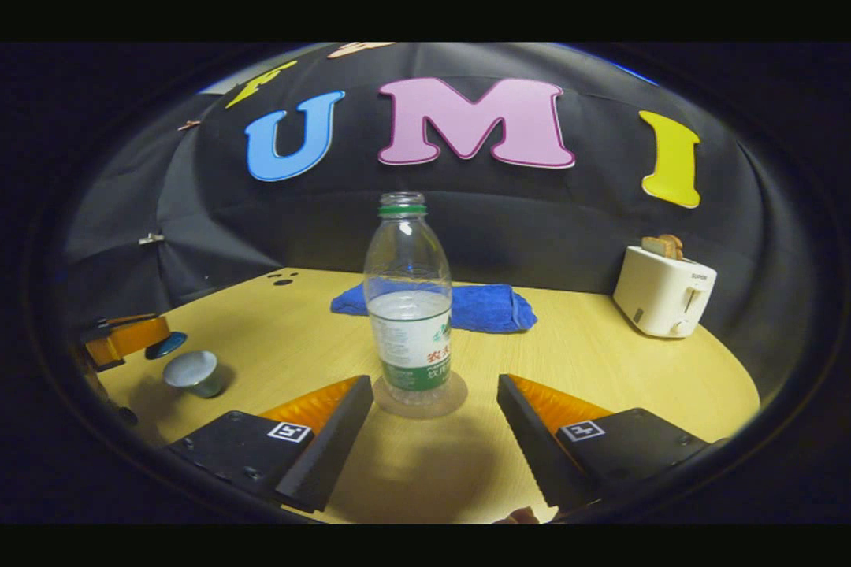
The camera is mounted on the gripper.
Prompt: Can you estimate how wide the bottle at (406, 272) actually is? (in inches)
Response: Close to 2.5 in.

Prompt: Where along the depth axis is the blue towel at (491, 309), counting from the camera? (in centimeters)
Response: 38.5 cm from the camera.

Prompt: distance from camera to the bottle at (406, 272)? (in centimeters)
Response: That's 15.6 cm.

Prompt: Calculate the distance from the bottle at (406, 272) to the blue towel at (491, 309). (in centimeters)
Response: Approximately 25.7 cm.

